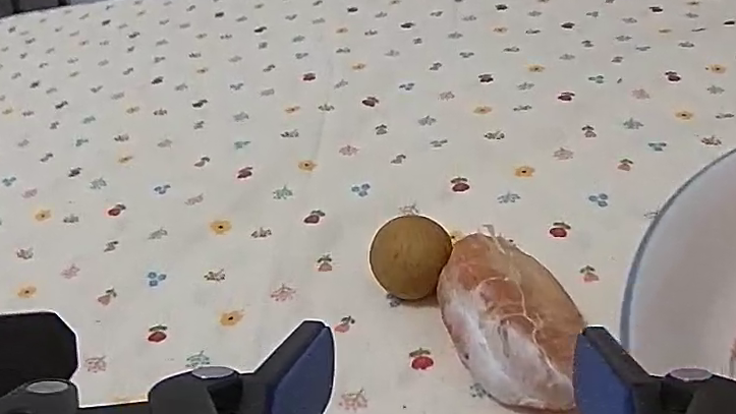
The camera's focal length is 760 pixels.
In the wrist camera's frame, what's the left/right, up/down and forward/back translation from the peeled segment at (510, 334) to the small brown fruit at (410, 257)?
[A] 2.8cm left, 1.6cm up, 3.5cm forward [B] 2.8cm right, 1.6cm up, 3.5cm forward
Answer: A
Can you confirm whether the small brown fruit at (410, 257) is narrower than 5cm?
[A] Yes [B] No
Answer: A
